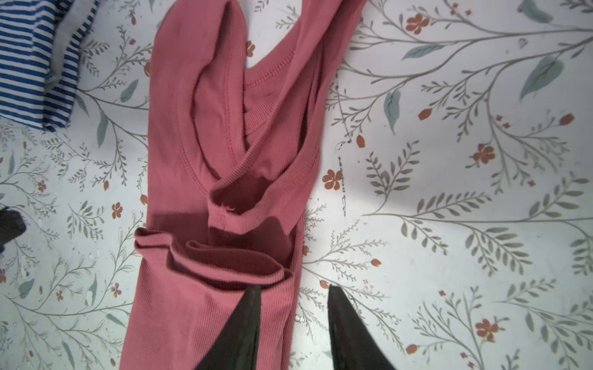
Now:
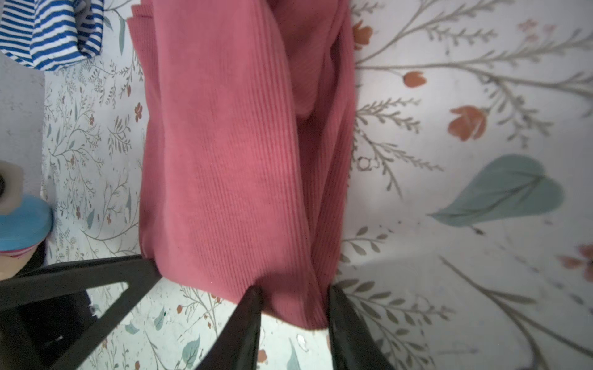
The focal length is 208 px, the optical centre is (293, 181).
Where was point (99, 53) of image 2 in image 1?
[65, 126]
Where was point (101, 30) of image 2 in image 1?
[71, 106]
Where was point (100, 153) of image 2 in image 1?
[52, 226]
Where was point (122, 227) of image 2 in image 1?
[79, 308]
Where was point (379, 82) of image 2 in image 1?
[308, 278]
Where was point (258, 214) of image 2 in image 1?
hidden
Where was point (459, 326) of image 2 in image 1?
out of view
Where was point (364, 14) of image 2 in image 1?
[305, 239]
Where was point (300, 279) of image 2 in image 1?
out of view
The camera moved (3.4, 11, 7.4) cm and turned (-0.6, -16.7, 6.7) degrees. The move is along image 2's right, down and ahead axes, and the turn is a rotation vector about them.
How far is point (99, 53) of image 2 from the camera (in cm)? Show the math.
Match in image 1: (65, 126)
Lens distortion: small, but non-square pixels can throw off triangulation
Estimated depth: about 25.6 cm
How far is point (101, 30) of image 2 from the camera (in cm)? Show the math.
Match in image 1: (71, 106)
Lens distortion: small, but non-square pixels can throw off triangulation
Estimated depth: about 25.0 cm
